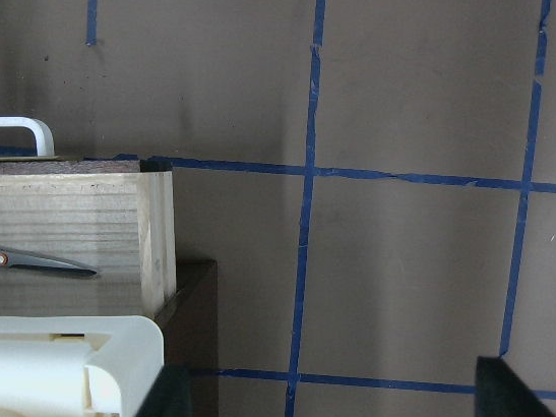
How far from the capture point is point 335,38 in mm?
492

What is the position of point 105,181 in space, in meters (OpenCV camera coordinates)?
(-0.144, -0.023, 0.397)

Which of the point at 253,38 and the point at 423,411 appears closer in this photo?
the point at 253,38

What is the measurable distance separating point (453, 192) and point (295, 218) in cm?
17.5

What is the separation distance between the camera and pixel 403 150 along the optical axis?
0.51m

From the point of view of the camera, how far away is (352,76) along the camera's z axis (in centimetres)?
49.7

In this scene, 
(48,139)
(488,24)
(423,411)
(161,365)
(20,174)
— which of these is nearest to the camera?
(161,365)

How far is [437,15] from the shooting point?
1.591 ft

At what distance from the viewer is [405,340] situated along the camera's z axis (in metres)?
0.53

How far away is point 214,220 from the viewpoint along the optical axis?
52.5 cm

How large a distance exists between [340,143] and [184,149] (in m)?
0.17

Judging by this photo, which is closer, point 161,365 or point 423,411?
point 161,365

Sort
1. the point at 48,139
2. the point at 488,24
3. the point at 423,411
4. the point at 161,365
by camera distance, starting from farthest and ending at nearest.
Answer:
the point at 423,411
the point at 488,24
the point at 48,139
the point at 161,365

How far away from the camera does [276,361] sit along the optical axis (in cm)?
54.4

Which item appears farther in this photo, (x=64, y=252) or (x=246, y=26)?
(x=246, y=26)

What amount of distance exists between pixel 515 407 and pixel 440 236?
0.42 metres

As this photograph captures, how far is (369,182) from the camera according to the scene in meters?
0.51

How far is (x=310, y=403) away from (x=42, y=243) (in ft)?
1.11

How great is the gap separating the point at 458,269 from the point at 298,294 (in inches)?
7.14

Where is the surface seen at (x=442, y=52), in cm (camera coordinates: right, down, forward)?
(17.4, -16.5, 49.0)

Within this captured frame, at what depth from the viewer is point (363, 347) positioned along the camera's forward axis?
53.7cm

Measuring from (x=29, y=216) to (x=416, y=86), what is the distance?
394mm

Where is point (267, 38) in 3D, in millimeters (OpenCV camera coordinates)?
(-11, -180, 495)
